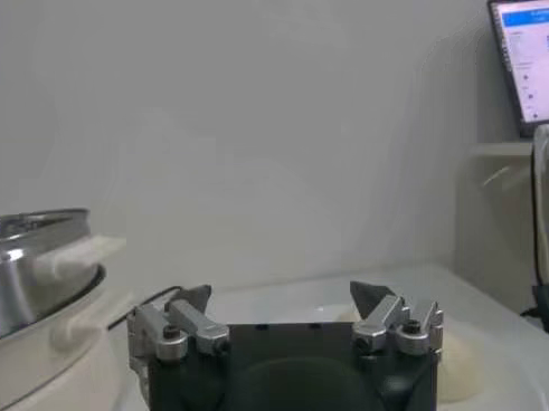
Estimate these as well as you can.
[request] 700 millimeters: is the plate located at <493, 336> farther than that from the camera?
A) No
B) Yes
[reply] A
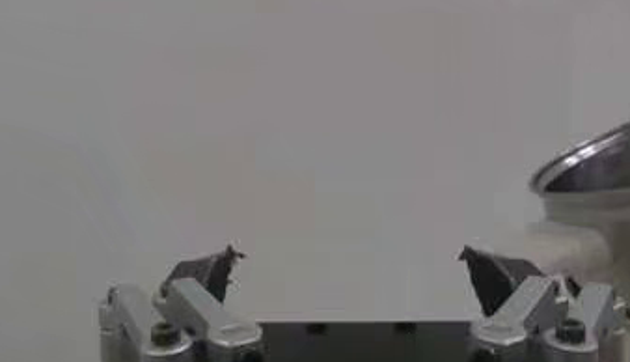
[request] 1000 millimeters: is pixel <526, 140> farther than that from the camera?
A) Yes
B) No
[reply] B
